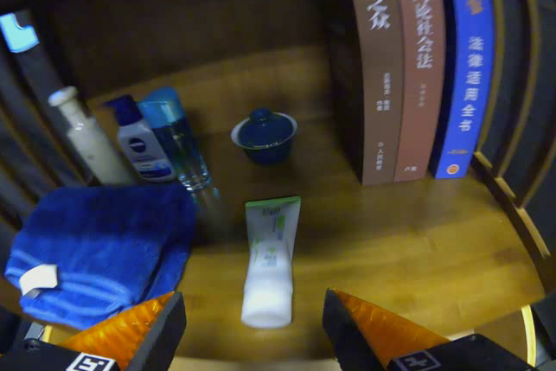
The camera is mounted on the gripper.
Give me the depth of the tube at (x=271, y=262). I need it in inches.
about 8.1 inches
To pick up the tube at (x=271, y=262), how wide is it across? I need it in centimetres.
about 3.3 centimetres
